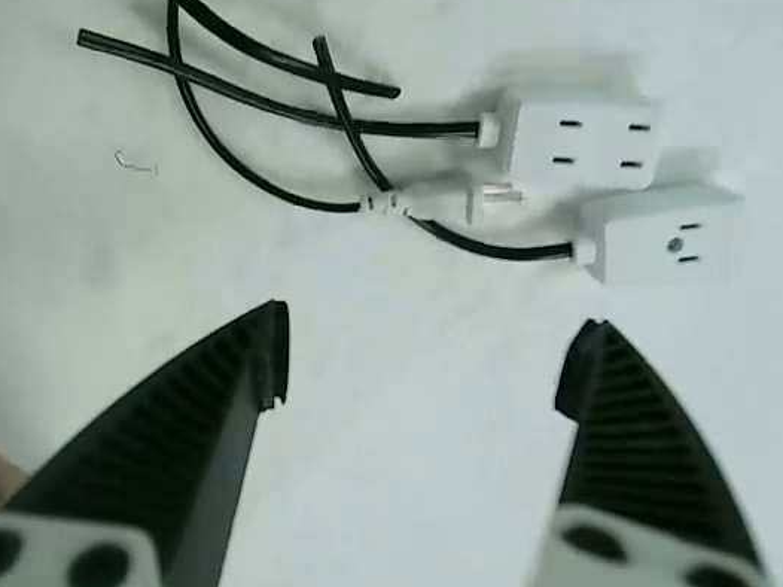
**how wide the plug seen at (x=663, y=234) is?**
roughly 1.2 inches

